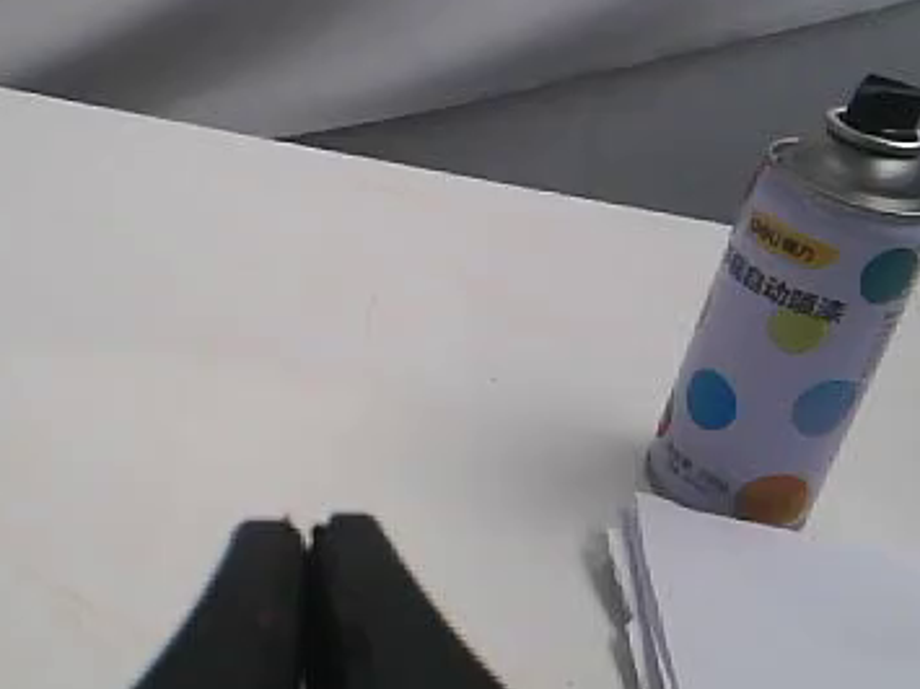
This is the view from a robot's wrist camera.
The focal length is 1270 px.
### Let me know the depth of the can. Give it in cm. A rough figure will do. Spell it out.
Forty centimetres

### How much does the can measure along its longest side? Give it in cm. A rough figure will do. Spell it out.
Fifteen centimetres

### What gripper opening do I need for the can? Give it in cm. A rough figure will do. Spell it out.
Six centimetres

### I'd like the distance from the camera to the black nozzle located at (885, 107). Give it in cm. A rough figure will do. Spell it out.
Thirty-nine centimetres

